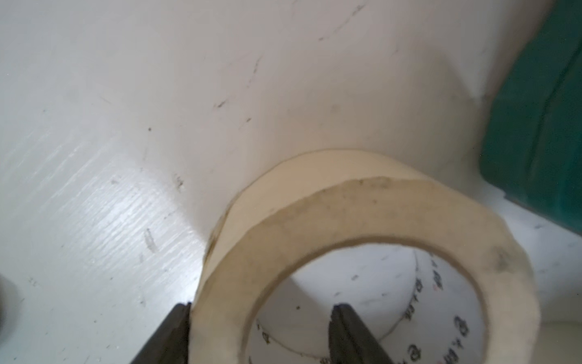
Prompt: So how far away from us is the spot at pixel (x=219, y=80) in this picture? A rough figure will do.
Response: 9 centimetres

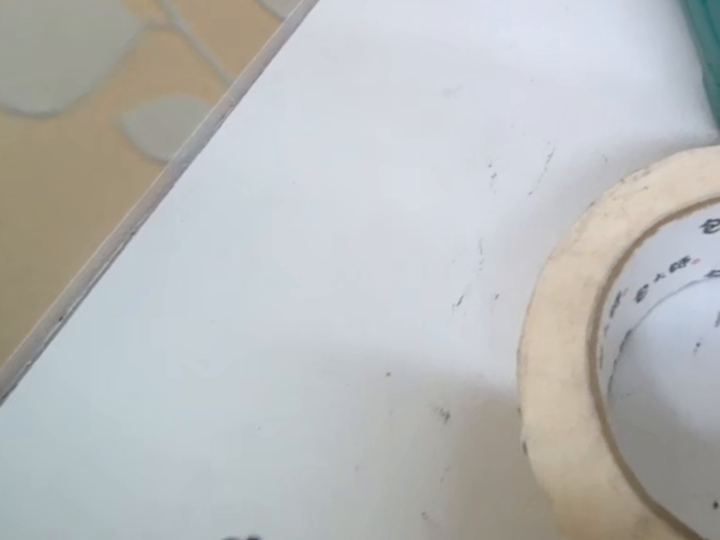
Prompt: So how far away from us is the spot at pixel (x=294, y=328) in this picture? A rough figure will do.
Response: 21 centimetres

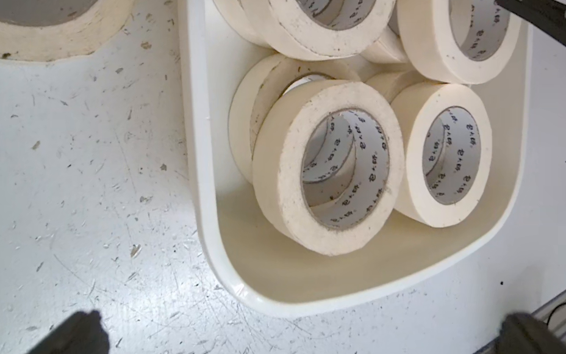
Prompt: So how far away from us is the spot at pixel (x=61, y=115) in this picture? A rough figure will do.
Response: 26 centimetres

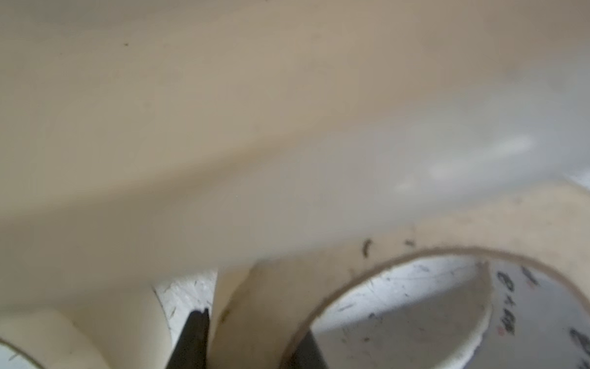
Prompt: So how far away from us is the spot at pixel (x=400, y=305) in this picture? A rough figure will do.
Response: 14 centimetres

